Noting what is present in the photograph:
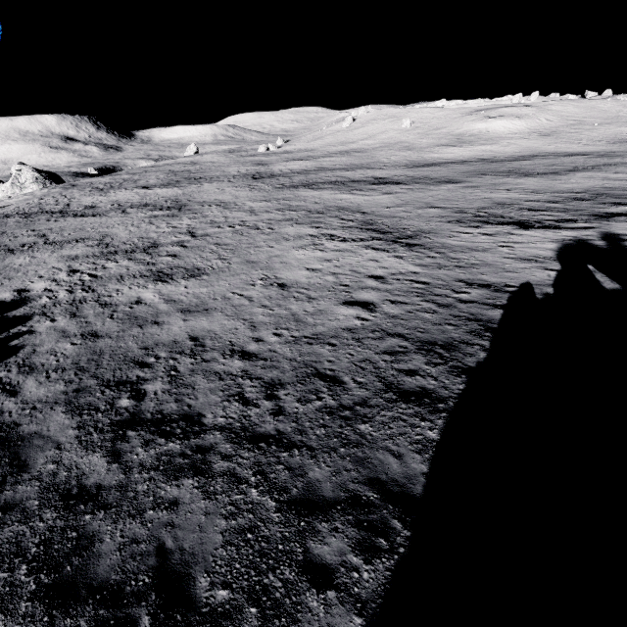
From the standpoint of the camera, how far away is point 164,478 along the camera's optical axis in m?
7.04

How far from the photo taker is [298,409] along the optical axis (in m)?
8.61

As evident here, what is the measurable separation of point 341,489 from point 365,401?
8.99 ft

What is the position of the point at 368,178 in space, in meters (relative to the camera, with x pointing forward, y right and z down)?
(45.12, 7.97, -19.39)

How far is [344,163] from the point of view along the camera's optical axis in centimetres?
6338

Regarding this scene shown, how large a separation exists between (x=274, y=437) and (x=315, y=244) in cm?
1620

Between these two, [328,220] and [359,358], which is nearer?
[359,358]

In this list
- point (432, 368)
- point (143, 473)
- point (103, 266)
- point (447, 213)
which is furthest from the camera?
point (447, 213)

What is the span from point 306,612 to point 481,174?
48201 mm

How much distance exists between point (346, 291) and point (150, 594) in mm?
12333

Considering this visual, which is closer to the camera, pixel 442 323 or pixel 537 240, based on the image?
pixel 442 323

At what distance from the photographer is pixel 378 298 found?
14.3m

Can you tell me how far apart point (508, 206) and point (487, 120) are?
2620 inches

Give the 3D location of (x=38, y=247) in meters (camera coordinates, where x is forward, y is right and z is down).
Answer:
(26.42, -23.16, -5.57)

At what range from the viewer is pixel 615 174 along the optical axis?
34.7 metres

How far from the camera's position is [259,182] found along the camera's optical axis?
164ft

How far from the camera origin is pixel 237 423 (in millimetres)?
8375

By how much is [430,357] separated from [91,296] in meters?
17.5

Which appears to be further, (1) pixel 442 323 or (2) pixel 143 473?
(1) pixel 442 323

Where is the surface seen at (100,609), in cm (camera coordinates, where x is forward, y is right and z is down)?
(487, -331, 460)

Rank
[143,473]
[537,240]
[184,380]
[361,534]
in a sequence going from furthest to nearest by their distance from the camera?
[537,240] > [184,380] > [143,473] > [361,534]

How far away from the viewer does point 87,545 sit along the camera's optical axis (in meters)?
5.84

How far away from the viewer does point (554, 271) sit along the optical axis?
49.2ft
